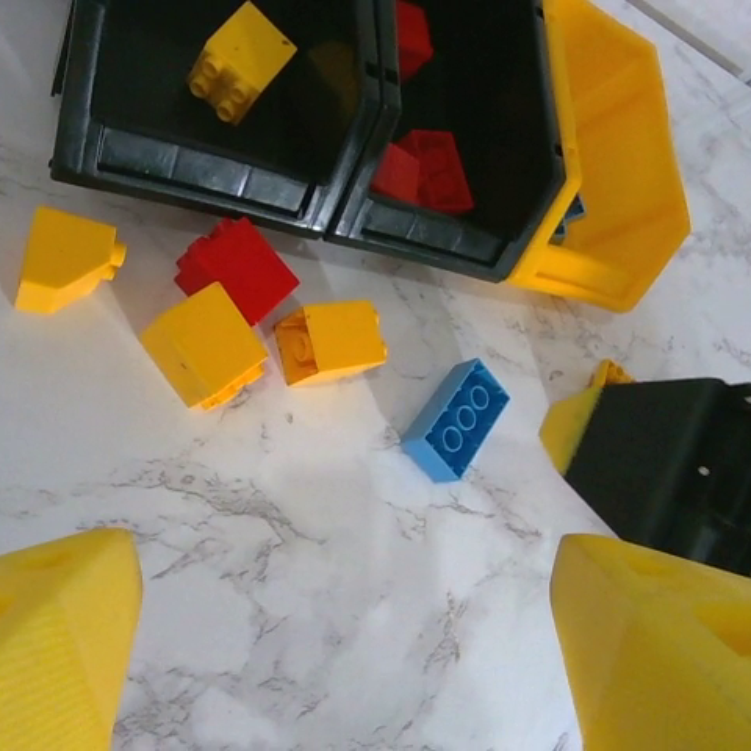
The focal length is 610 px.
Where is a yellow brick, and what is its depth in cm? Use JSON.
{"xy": [202, 343], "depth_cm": 24.6}
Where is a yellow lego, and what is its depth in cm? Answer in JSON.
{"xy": [246, 50], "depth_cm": 28.5}
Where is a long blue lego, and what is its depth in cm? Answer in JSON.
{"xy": [456, 421], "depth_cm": 32.1}
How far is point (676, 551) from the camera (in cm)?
18.8
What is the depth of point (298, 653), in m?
0.270
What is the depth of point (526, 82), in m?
0.342
